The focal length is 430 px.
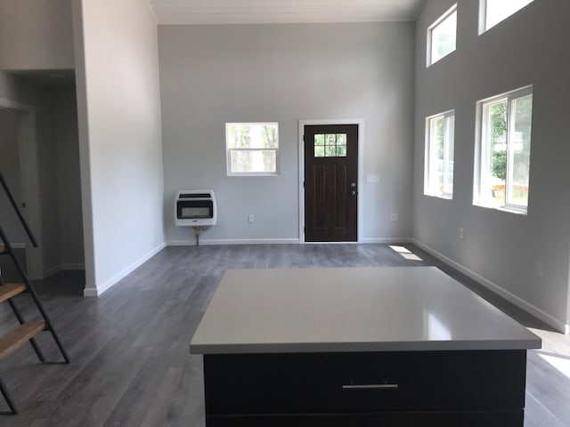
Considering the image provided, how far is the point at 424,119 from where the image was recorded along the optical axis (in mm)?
6750

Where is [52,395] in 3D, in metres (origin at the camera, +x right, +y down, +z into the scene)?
(-1.40, 1.10, 2.58)

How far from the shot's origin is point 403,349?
42.4 inches

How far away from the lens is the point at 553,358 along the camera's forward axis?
296 centimetres

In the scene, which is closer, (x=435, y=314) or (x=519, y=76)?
(x=435, y=314)

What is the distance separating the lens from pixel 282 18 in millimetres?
7055

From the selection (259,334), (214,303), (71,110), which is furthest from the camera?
(71,110)

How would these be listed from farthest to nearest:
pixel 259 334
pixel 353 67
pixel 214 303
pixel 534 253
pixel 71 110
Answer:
1. pixel 353 67
2. pixel 71 110
3. pixel 534 253
4. pixel 214 303
5. pixel 259 334

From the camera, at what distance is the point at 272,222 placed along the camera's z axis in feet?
24.7

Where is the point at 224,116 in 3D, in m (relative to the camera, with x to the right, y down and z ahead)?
(-1.03, -1.66, 7.32)

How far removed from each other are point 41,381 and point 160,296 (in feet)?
5.99

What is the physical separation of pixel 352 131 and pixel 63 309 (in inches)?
201

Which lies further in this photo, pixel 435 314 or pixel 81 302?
pixel 81 302

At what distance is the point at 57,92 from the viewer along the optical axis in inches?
216

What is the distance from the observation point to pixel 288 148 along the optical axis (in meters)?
7.35

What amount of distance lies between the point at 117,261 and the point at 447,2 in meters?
5.46

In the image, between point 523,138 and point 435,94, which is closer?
point 523,138

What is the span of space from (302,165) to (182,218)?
2229 mm

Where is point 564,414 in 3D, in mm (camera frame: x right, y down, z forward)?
(1497, 1081, 2299)

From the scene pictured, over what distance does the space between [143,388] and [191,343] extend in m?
1.87

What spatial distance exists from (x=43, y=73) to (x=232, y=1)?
3.19 m

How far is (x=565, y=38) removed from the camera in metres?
3.30

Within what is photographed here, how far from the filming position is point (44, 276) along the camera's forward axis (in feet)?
17.6
